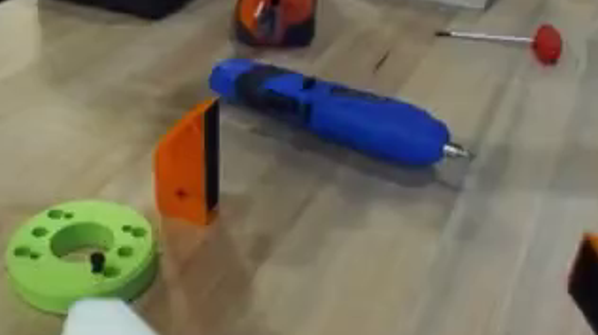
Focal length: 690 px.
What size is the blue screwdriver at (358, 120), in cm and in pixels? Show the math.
Physical size ≈ 21.6 cm
Opposite edges: (211, 80), (466, 150)
Size in pixels = √((466 - 211)² + (150 - 80)²) = 264 px
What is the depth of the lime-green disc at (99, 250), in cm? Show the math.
Physical size ≈ 8.6 cm
Opposite edges: (9, 270), (155, 238)
Size in pixels = √((155 - 9)² + (270 - 238)²) = 149 px
Distance from the camera = focal length · physical size / size in pixels = 690 · 8.6 / 149 = 39.8 cm
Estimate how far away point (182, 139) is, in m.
0.434
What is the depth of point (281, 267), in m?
0.434
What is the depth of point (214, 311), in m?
0.401
